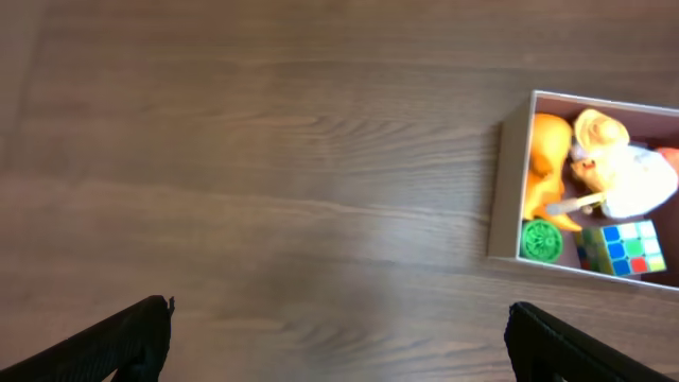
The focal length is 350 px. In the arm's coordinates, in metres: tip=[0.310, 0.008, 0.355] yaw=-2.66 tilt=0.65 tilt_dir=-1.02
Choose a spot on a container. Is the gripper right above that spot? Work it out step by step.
Container: pixel (510, 181)
Spot straight below the gripper: (354, 269)
Error right in the image ≈ 0.185 m
Error up in the image ≈ 0.104 m
Image right, in the arm's axes = (cos(yaw), sin(yaw)) = (cos(-2.66), sin(-2.66)) = (-0.886, -0.463)
Image up, in the arm's axes = (-sin(yaw), cos(yaw)) = (0.463, -0.886)
Move = error right * image right + error up * image up = 0.185 * (-0.886, -0.463) + 0.104 * (0.463, -0.886) = (-0.116, -0.178) m
Target = tip + move = (0.310, 0.008) + (-0.116, -0.178) = (0.194, -0.170) m
Length of the move = sqrt((-0.116)^2 + (-0.178)^2) = 0.212 m
Lined up (within 0.02 m)? 0.212 >= 0.02, so no
